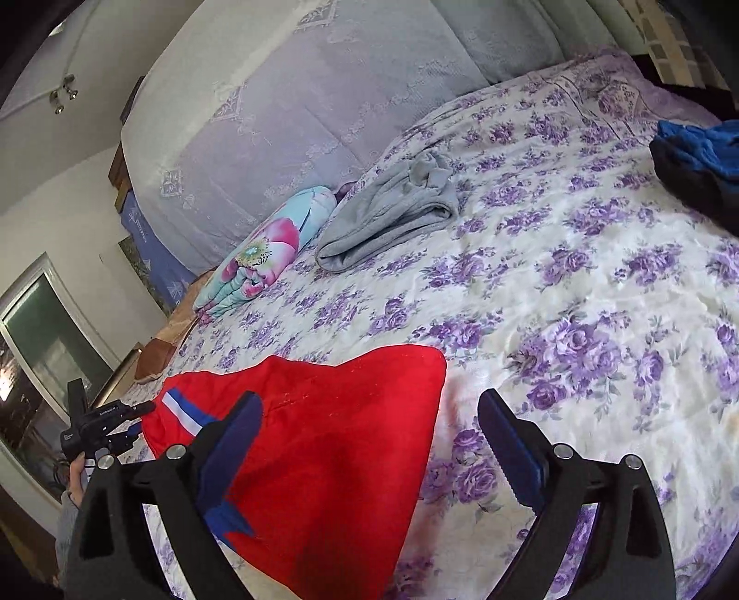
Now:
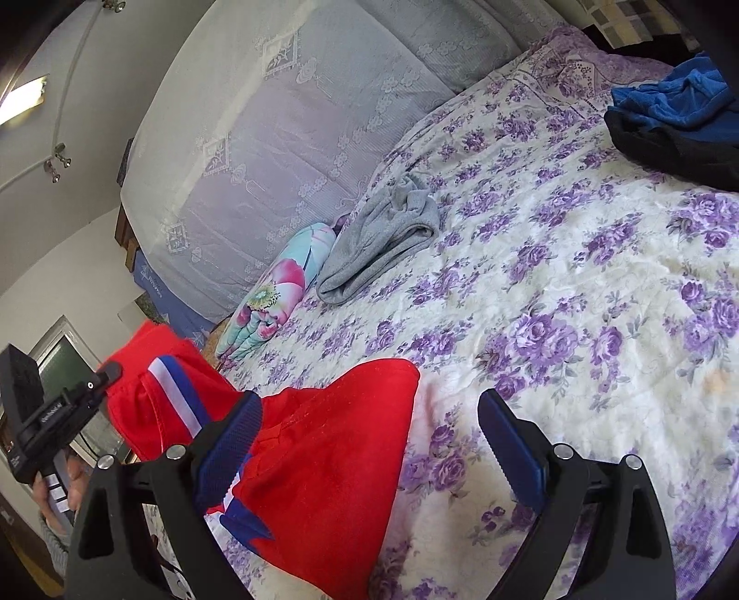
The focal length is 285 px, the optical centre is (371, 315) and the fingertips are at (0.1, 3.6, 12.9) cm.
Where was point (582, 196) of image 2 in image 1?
[619, 213]
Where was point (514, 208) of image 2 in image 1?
[546, 208]
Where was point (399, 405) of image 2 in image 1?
[425, 400]
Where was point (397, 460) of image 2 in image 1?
[420, 464]
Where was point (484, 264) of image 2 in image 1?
[514, 258]
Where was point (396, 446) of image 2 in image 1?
[419, 447]
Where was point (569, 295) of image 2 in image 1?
[611, 309]
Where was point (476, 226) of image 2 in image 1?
[503, 218]
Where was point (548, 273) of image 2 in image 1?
[589, 283]
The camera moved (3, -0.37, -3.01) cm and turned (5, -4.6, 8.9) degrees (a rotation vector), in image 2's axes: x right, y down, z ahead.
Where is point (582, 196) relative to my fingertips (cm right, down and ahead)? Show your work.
Same point in image 1: (619, 213)
Lens distortion: too large to triangulate
Depth ≈ 19.2 cm
Right of the camera ≈ 19.4 cm
Down from the camera ≈ -10.9 cm
Offset = (right, down, depth) - fingertips = (19.4, -10.9, 19.2) - (0.1, 3.6, 12.9) = (19.3, -14.5, 6.3) cm
Between the fingers? no
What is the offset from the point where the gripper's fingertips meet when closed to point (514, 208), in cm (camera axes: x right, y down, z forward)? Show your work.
Same point in image 1: (546, 208)
Lens distortion: too large to triangulate
Depth ≈ 27.7 cm
Right of the camera ≈ 16.2 cm
Down from the camera ≈ -12.0 cm
Offset = (right, down, depth) - fingertips = (16.2, -12.0, 27.7) - (0.1, 3.6, 12.9) = (16.1, -15.6, 14.8) cm
Between the fingers? no
